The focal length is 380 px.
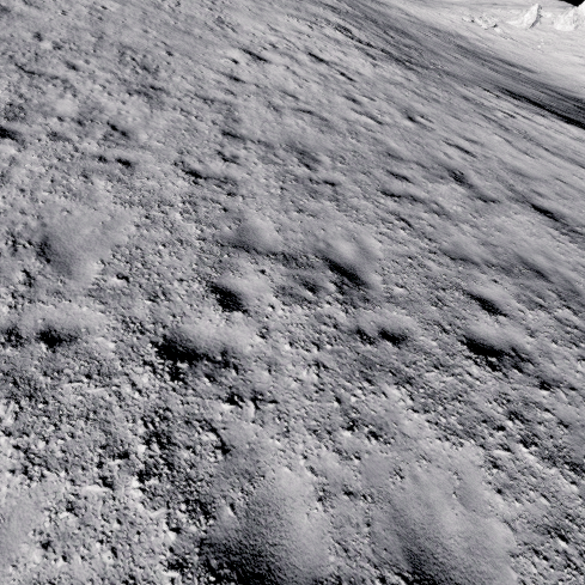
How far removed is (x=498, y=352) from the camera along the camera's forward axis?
5.46m

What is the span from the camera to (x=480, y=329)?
18.8 ft

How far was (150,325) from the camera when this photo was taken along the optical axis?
477 centimetres

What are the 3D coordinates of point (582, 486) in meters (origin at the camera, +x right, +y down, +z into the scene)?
(3.15, 2.08, 4.27)

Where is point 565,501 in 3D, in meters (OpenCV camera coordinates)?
(2.85, 2.16, 4.12)

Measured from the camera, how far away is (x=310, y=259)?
6174 millimetres

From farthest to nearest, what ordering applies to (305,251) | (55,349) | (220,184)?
1. (220,184)
2. (305,251)
3. (55,349)

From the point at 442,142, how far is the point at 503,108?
786 cm

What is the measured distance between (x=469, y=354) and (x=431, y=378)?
831 mm

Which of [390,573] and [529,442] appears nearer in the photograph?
[390,573]

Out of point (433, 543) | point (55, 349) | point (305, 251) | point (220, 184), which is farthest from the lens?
point (220, 184)

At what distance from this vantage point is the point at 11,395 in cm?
394

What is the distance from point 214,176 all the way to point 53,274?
3.52m

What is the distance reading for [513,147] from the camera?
12405 millimetres

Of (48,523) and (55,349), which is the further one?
(55,349)

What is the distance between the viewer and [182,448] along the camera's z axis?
387cm

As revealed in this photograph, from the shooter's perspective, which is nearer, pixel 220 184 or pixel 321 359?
pixel 321 359

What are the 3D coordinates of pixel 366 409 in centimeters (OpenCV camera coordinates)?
(85, 131, 448)

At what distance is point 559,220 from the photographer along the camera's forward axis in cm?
890

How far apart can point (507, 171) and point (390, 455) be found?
9807 millimetres

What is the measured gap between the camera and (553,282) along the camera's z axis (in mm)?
6946

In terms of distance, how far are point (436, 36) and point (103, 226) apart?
121 feet

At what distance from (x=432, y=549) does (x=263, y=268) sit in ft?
12.7
